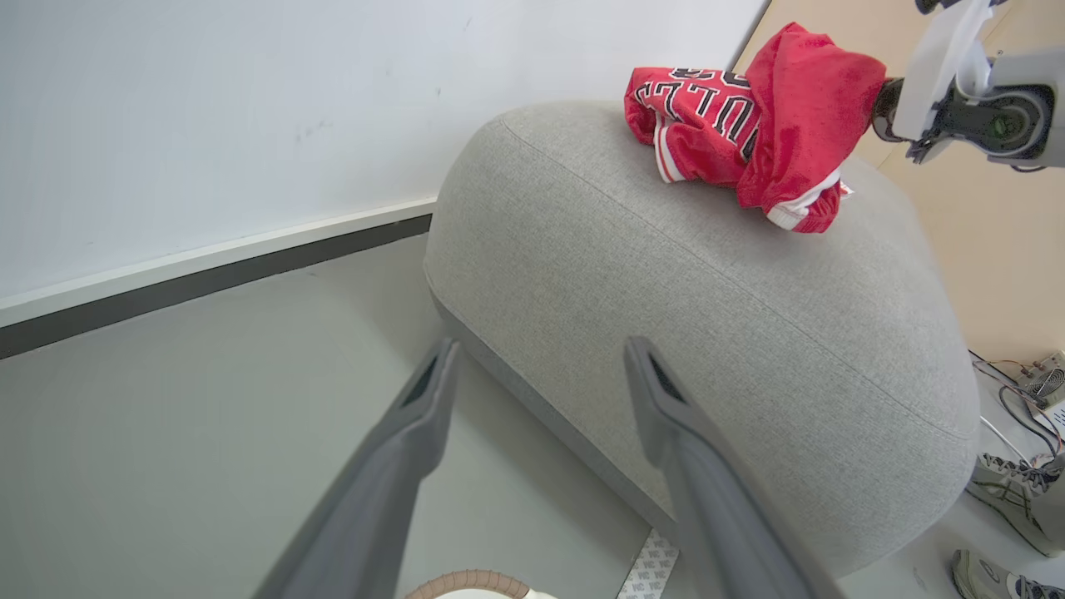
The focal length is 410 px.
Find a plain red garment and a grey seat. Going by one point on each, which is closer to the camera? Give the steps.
Plain red garment: pixel (755, 134), depth ≈ 31.9 cm
Grey seat: pixel (586, 254), depth ≈ 35.5 cm
Compare the depths: 31.9 < 35.5
Answer: plain red garment
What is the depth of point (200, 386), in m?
0.43
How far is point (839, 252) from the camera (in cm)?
35.4
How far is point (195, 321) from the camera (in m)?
0.48
